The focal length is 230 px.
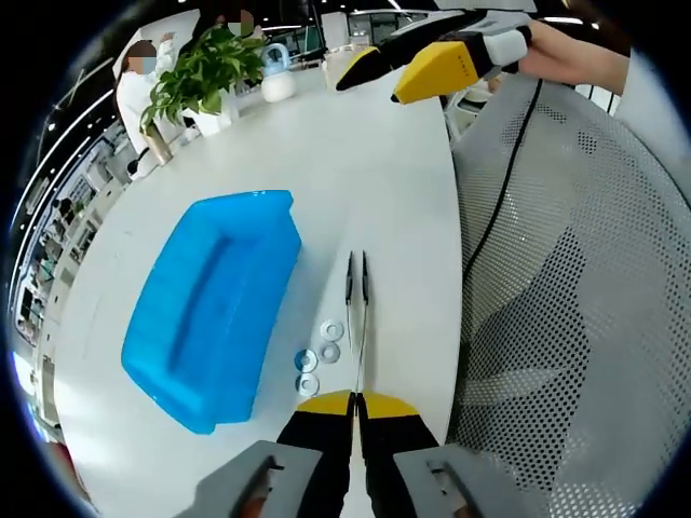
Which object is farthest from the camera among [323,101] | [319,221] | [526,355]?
[323,101]

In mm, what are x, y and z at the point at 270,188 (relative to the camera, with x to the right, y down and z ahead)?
(-108, -112, 246)

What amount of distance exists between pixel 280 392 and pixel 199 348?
86mm

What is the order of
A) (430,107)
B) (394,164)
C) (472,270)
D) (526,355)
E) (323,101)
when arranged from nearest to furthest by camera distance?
(526,355) < (472,270) < (394,164) < (430,107) < (323,101)

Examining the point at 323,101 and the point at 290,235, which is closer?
the point at 290,235

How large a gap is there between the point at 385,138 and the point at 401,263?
0.217 meters

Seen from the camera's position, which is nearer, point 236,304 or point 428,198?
point 236,304

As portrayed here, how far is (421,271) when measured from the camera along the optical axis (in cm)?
16.9

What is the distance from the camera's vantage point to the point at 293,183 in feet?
0.799

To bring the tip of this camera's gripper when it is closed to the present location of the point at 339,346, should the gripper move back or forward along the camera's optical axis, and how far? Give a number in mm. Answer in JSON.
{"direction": "forward", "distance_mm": 33}

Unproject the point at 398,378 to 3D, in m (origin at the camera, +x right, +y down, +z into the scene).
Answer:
(0.026, 0.063, 0.134)

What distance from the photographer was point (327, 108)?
385 millimetres

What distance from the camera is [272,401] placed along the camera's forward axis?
0.436ft

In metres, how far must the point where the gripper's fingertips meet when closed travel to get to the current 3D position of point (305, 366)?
0.049

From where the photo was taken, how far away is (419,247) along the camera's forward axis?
18.0 cm

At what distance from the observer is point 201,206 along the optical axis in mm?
171

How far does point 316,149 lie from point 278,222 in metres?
0.201

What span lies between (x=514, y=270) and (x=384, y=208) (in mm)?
127

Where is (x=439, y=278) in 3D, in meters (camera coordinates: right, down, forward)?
(0.061, -0.001, 0.165)

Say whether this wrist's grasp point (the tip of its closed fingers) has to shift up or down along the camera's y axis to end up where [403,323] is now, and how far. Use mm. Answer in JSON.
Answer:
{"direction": "up", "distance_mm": 29}

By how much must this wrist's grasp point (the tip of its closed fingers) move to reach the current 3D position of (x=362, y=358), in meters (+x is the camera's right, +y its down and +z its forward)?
(-0.001, -0.007, 0.028)

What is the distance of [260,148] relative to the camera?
1.044ft

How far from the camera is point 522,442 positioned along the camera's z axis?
0.266 feet

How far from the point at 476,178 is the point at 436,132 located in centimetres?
14.5

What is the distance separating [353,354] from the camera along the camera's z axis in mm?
145

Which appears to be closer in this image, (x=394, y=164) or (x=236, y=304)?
(x=236, y=304)

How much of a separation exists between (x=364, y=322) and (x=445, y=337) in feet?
0.187
